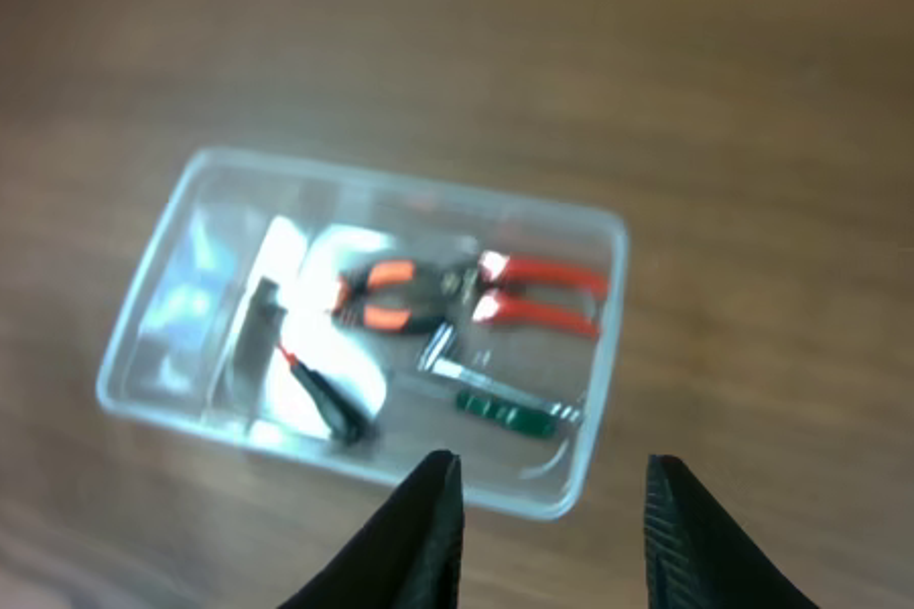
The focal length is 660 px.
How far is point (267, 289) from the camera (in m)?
0.524
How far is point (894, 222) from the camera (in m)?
0.493
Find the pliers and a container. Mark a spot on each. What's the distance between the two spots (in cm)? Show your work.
Pliers: at (443, 291), depth ≈ 49.7 cm
Container: at (271, 220), depth ≈ 53.3 cm
Gap across the image ≈ 15.6 cm
Depth gap = 53.3 − 49.7 = 3.6 cm
Total distance = √(gap across the image² + depth gap²) = √(15.6² + 3.6²) = 16.0 cm
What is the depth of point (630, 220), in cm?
51.8
